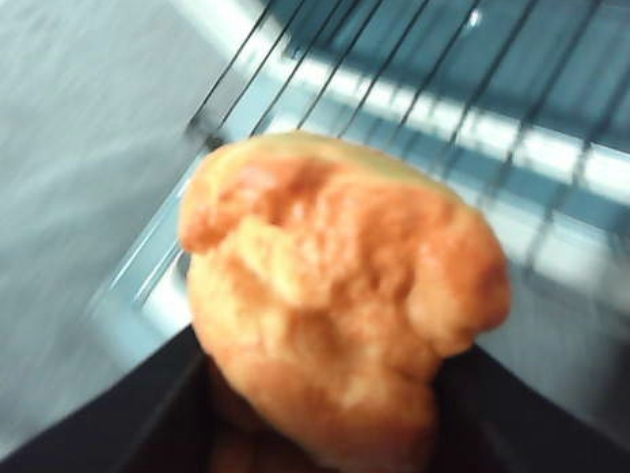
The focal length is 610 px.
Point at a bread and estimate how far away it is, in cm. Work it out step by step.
Position in the image: (338, 320)
Edges: (180, 208), (443, 359)
Span in pixels = √((443 - 180)² + (359 - 208)²) = 303 px
True span ≈ 4.4 cm
Depth = focal length × true span / span in pixels = 610 × 4.4 / 303 = 8.9 cm
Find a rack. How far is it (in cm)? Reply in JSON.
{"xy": [522, 50], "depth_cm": 29.6}
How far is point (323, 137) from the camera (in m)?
0.105
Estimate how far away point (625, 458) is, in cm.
6.9
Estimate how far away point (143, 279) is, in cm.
37.7
